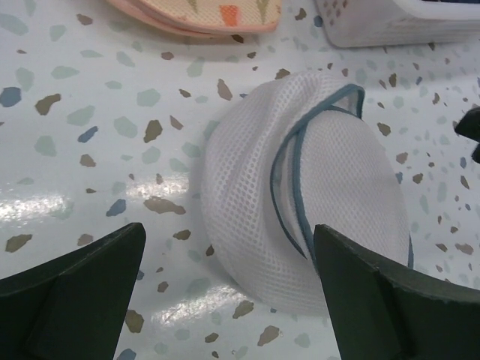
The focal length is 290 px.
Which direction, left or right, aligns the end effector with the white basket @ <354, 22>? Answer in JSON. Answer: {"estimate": "right"}
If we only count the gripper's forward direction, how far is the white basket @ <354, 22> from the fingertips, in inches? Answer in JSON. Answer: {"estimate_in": 8.3}
